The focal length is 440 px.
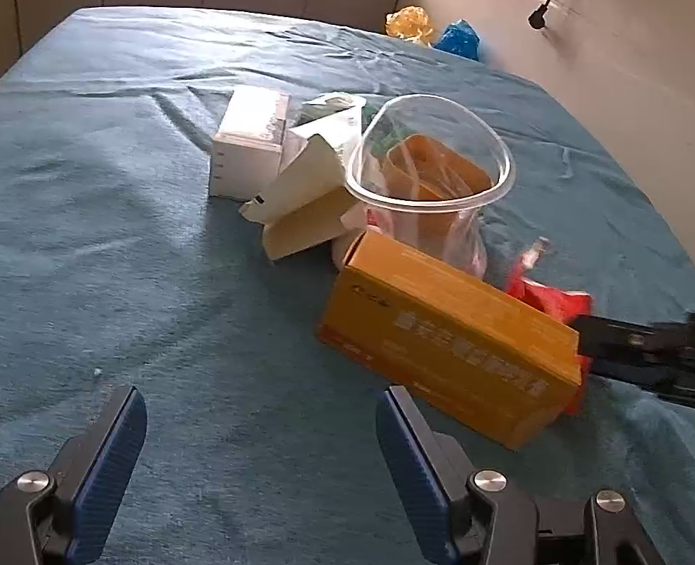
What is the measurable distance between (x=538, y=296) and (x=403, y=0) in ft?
5.08

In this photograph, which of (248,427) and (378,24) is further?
(378,24)

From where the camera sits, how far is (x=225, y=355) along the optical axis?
0.548ft

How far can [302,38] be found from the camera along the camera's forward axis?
1.478 feet

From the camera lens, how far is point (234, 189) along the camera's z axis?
22.1cm

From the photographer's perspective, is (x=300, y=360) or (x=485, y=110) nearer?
(x=300, y=360)

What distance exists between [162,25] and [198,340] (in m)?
0.41

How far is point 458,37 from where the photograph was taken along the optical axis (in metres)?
0.92

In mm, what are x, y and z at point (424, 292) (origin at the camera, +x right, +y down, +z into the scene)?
(28, 4, 155)

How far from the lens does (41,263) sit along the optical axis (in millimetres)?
164

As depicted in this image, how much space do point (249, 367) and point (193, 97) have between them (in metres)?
0.23

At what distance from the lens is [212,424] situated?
0.482 feet

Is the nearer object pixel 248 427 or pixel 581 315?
pixel 248 427

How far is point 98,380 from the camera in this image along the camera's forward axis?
14.1cm

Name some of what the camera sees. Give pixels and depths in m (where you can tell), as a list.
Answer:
- orange carton (451, 340): 0.156 m
- clear plastic cup (430, 162)
- blue-covered table (52, 248): 0.171 m

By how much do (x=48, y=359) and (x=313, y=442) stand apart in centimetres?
10.7

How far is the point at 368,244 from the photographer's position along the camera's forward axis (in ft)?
0.53

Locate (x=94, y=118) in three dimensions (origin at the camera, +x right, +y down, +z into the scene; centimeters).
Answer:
(-16.8, -11.4, 24.8)
